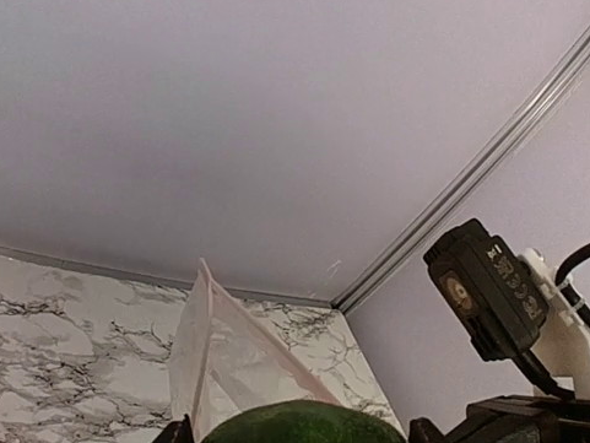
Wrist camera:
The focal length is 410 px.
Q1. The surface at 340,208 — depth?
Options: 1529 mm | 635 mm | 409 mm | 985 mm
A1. 635 mm

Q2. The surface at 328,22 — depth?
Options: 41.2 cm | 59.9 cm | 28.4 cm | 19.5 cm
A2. 41.2 cm

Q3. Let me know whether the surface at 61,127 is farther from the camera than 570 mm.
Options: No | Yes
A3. No

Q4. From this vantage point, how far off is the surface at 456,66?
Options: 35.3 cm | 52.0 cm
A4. 52.0 cm

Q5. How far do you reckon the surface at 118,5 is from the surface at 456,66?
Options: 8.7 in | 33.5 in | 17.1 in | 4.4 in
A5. 17.1 in

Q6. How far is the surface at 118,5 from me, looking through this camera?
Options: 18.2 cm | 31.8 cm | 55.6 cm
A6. 31.8 cm

